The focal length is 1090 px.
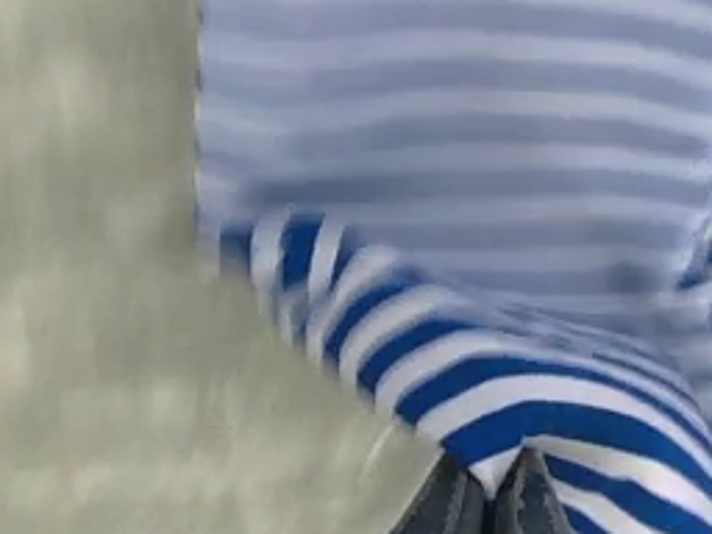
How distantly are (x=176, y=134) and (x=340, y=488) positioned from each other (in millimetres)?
88

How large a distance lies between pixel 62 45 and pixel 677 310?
124 millimetres

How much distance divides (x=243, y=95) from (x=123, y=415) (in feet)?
0.219

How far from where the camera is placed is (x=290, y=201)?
0.646 ft

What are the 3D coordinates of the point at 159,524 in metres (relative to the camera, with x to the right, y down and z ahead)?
(-0.039, 0.053, 0.228)

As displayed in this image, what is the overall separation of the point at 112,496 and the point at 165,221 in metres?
0.060

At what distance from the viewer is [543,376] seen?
0.515 feet

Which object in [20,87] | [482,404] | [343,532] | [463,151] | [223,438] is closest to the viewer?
[482,404]

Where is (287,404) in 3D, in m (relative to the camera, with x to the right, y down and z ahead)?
(-0.013, 0.028, 0.222)

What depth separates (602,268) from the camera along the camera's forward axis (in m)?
0.215

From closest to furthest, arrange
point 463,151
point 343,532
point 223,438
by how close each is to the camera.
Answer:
point 463,151 < point 223,438 < point 343,532

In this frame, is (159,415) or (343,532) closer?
(159,415)

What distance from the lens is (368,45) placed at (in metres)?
0.188

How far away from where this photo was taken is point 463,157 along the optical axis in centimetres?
20.2

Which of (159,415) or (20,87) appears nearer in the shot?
(20,87)

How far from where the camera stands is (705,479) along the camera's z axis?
0.551 feet

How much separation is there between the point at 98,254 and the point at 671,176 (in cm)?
10.8

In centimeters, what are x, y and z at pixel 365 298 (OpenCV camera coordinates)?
(0.2, 0.5, 18.1)

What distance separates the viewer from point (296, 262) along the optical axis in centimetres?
18.9

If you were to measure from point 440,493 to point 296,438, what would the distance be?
0.356ft

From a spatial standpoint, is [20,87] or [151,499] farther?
[151,499]

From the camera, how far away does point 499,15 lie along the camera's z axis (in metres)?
0.192

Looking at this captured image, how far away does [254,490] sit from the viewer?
0.757 feet
